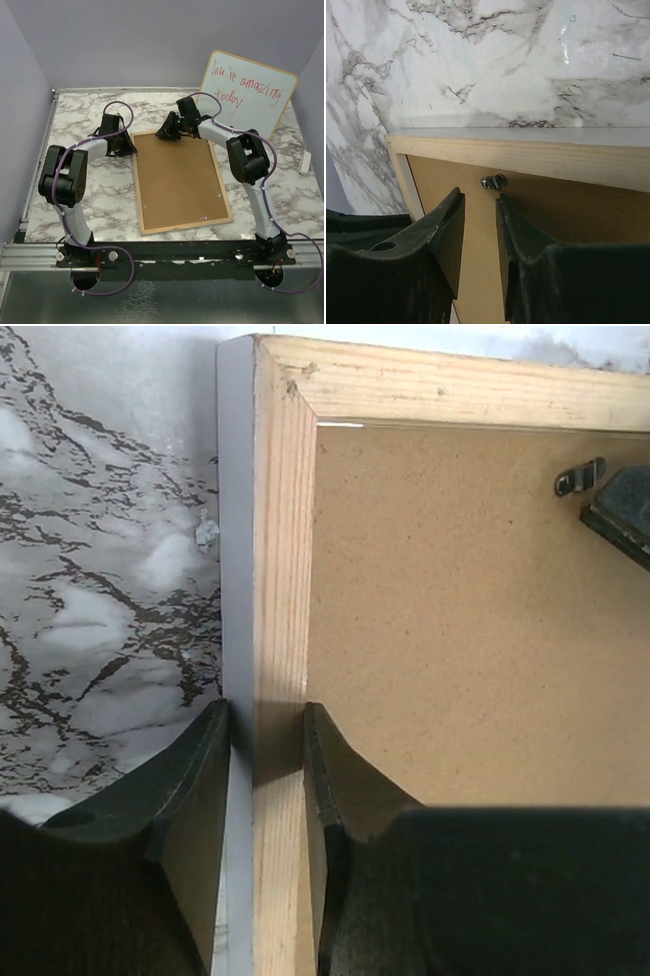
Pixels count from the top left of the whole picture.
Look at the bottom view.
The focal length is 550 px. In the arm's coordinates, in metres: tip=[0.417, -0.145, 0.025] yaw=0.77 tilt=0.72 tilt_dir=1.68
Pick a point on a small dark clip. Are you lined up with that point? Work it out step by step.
Small dark clip: at (581, 475)
Where the gripper would land if it went straight down: (266, 715)
Gap right in the picture ~ 0.106 m
Gap up in the picture ~ 0.060 m
Picture right, in the arm's axes = (cos(yaw), sin(yaw)) = (cos(0.77), sin(0.77)) = (0.718, 0.696)
Picture up, in the arm's axes = (-sin(yaw), cos(yaw)) = (-0.696, 0.718)
Move = gap right * picture right + gap up * picture up = 0.106 * (0.718, 0.696) + 0.060 * (-0.696, 0.718) = (0.034, 0.117) m
New position = tip + move = (0.417, -0.145) + (0.034, 0.117) = (0.451, -0.028) m
Distance to move = sqrt(0.034**2 + 0.117**2) = 0.122 m
Lined up (within 0.02 m)? 0.122 >= 0.02, so no
